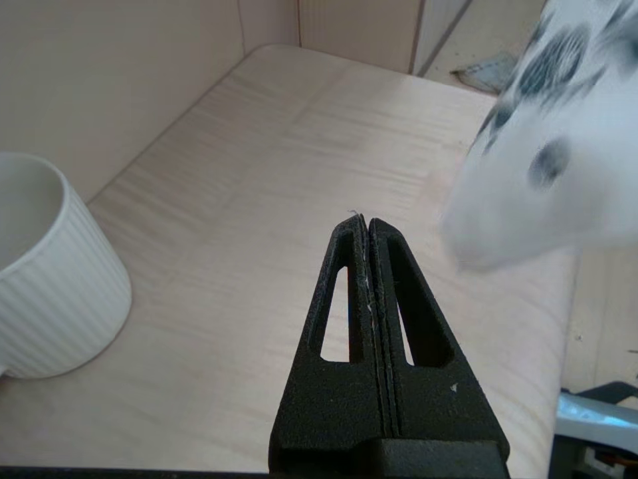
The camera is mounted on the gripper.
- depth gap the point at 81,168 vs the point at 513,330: 5.7 cm.
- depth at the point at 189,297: 28.1 cm.
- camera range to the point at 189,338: 26.1 cm.
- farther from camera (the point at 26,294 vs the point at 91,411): The point at 91,411.
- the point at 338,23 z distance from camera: 43.9 cm.
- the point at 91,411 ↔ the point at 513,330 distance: 25.1 cm.
